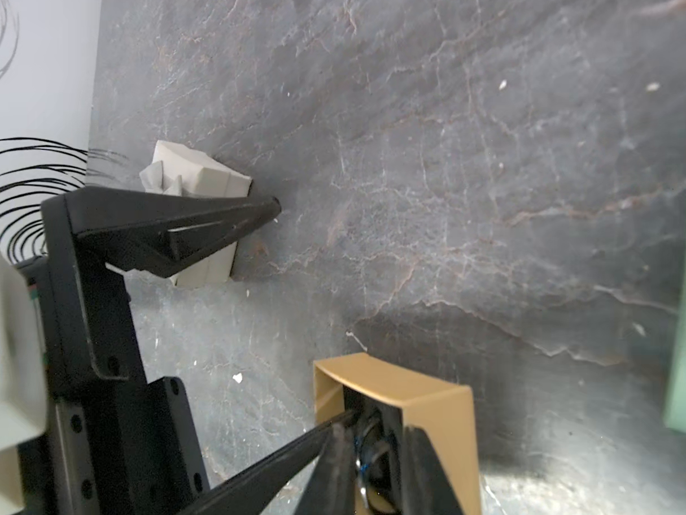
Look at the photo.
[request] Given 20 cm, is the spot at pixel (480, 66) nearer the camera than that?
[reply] yes
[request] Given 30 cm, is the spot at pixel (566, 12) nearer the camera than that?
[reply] yes
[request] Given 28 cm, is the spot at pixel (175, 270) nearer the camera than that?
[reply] yes
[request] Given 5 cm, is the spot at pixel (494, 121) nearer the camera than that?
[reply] no
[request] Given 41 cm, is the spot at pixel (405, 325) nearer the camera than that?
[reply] yes
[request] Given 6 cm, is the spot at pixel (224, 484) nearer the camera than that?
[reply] no
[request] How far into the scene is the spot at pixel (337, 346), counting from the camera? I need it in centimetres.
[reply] Its depth is about 19.7 cm.
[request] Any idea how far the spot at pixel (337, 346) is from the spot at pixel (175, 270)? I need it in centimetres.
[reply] approx 9.2 cm
